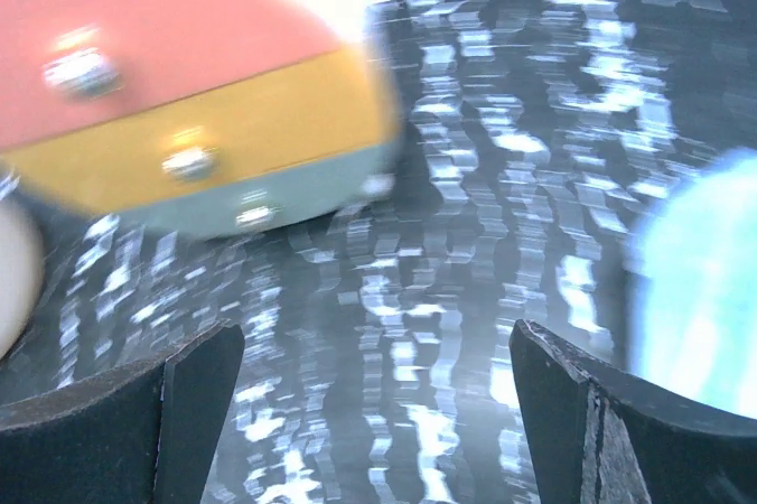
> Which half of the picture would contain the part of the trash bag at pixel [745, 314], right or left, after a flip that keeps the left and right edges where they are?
right
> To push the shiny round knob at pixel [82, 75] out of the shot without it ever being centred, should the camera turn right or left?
right
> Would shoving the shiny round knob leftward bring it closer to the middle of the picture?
no
